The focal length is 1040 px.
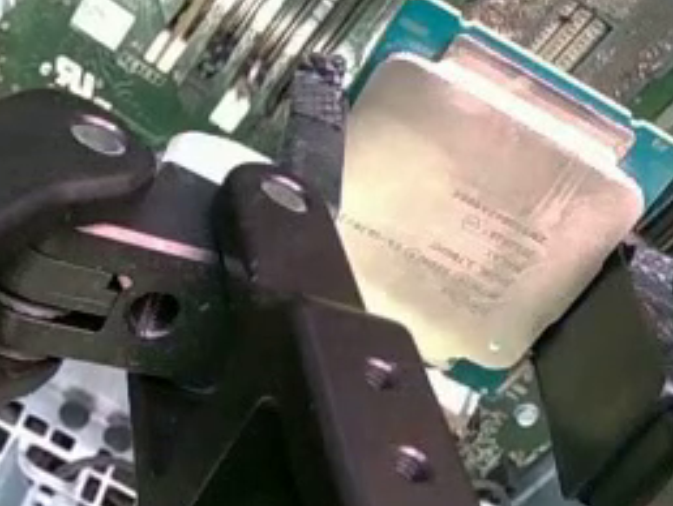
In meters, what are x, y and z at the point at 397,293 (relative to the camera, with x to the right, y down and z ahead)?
(0.009, 0.006, 0.154)

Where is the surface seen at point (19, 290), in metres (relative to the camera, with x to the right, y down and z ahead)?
(-0.030, 0.004, 0.099)

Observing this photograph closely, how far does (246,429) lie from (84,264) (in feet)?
0.078

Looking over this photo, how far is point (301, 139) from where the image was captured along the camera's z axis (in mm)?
130

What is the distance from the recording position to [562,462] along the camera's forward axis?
0.140 m

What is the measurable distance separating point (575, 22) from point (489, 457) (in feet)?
0.486

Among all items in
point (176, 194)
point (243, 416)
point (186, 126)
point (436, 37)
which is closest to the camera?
point (243, 416)

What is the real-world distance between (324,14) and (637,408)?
0.156 meters

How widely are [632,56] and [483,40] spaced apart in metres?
0.132

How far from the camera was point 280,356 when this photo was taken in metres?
0.088

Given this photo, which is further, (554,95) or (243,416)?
(554,95)

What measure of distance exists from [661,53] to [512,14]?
38mm

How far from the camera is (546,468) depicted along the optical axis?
0.328 metres

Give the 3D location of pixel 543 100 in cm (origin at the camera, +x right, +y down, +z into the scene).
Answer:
(2.8, -2.1, 14.1)

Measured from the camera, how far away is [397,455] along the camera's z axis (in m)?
0.078

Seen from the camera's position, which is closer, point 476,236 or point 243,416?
point 243,416

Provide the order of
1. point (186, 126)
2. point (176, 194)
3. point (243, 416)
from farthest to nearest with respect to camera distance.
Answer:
point (186, 126)
point (176, 194)
point (243, 416)

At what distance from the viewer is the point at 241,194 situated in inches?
4.29

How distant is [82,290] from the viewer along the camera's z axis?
0.101m

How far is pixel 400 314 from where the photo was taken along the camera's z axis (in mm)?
156

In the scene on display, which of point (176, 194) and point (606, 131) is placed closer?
point (176, 194)

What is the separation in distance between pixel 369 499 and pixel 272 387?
0.060 feet

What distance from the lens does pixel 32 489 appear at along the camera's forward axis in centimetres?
26.1
